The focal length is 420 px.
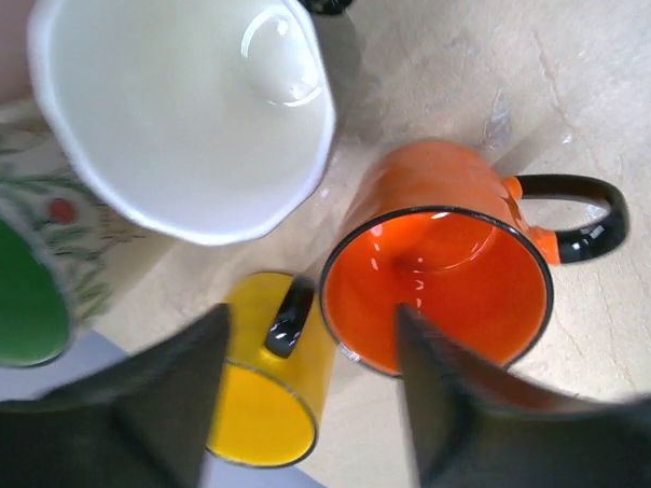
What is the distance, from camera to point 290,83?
213 millimetres

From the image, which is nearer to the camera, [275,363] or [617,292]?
[275,363]

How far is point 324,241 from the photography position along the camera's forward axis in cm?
25.9

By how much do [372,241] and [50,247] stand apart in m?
0.154

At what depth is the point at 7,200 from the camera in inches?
6.04

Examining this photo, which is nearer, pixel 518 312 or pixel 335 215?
pixel 518 312

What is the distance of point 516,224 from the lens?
0.476 ft

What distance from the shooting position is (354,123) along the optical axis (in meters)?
0.217

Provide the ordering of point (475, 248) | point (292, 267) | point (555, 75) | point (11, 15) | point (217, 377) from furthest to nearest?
point (292, 267) → point (475, 248) → point (555, 75) → point (11, 15) → point (217, 377)

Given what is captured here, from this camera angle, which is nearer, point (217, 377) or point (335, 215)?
point (217, 377)

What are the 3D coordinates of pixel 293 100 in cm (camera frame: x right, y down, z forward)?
(-1.6, -7.4, 21.6)

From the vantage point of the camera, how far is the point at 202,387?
114 millimetres

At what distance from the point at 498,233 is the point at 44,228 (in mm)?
205

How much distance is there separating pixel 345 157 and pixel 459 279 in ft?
0.301

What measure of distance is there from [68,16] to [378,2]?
0.130 meters

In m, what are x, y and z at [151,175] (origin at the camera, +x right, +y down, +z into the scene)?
(-0.057, -0.023, 0.138)

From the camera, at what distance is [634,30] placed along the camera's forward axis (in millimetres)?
172

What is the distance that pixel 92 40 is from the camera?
0.384ft

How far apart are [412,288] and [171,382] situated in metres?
0.164

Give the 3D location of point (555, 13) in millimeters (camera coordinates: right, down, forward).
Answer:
(99, -99, 175)

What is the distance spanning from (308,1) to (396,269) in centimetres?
16.7

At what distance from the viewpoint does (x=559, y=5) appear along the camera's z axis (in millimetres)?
173

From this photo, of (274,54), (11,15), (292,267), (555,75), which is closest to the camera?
(11,15)
